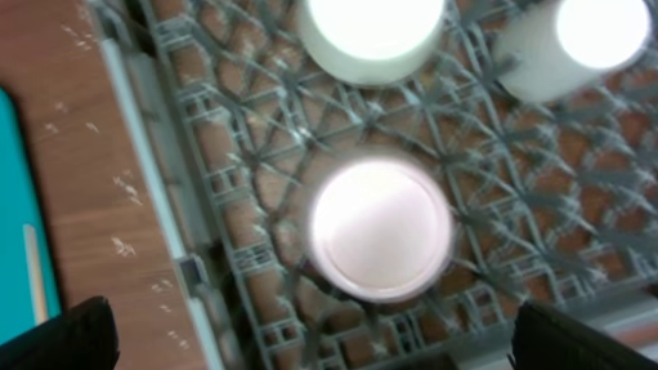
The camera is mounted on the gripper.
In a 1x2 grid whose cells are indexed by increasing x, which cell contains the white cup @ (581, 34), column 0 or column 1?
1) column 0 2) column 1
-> 2
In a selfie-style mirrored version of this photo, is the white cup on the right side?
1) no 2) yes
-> 1
